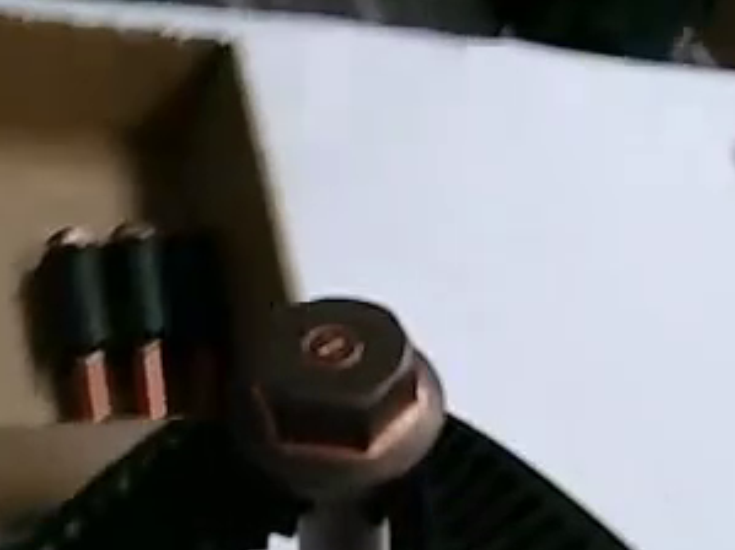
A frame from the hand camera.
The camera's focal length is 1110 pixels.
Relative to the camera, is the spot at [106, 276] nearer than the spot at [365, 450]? No.
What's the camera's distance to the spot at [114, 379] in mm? About 366 millimetres.
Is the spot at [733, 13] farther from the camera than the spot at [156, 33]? Yes.
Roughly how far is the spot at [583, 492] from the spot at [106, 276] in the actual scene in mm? About 184 millimetres.
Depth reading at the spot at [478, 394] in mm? About 414 millimetres.
